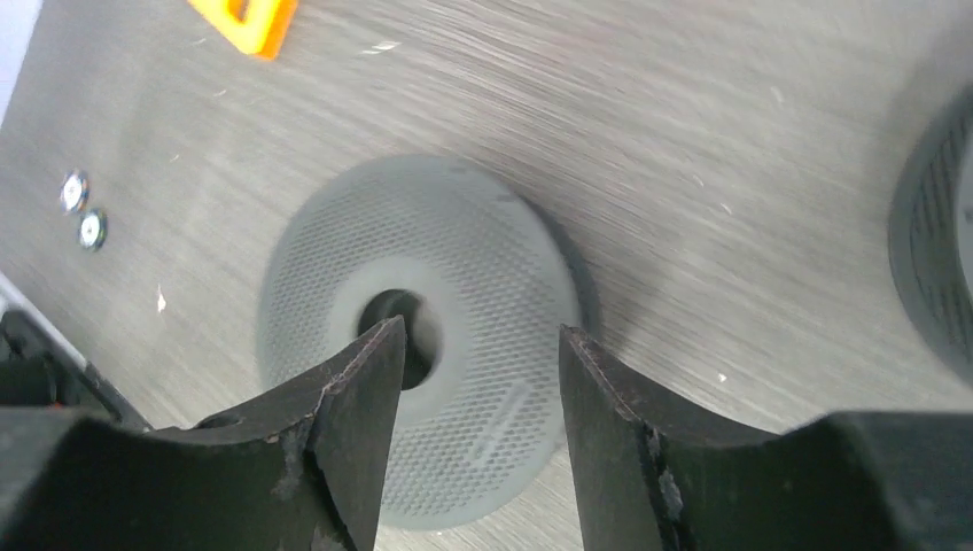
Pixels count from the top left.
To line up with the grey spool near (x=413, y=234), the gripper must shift left.
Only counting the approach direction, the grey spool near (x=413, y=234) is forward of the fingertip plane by 102mm.
